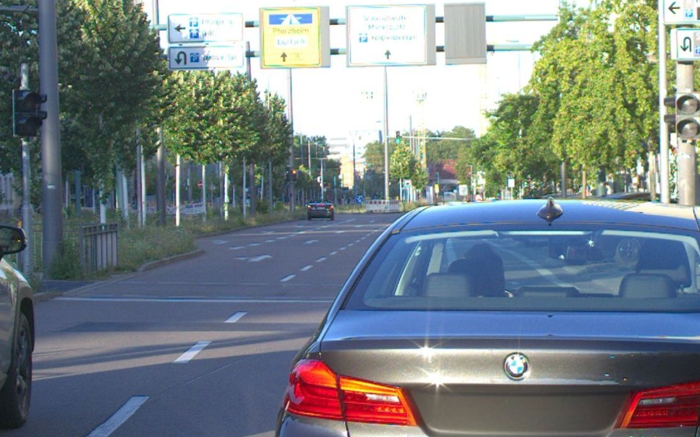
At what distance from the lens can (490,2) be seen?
67.9 metres

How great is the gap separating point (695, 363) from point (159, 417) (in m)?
7.97

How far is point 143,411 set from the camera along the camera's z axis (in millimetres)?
14741

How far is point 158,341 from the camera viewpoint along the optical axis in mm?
21659

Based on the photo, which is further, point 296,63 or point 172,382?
point 296,63

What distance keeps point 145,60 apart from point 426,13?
49.0ft

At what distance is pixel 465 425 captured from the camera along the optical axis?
269 inches

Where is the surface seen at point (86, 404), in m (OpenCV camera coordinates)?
(-1.83, 1.29, 15.22)

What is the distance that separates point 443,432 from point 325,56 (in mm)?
62007

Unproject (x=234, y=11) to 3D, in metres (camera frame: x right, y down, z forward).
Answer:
(-3.59, -6.42, 68.34)

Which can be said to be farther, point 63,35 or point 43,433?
point 63,35

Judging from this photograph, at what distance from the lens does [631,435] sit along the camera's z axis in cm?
654

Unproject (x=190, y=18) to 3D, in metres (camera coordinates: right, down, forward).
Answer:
(-4.98, -6.23, 68.38)

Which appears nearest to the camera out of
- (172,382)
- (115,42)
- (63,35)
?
(172,382)

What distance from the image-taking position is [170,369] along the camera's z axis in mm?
18103

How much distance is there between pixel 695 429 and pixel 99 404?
905cm

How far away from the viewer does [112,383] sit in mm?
16783

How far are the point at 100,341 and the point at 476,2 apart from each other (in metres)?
47.4

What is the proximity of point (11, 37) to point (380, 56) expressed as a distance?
24850 mm

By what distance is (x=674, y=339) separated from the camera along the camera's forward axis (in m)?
6.83

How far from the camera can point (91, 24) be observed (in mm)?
45438

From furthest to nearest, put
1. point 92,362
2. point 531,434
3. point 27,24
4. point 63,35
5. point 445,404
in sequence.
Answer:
point 27,24, point 63,35, point 92,362, point 445,404, point 531,434

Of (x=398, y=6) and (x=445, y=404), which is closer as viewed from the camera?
(x=445, y=404)
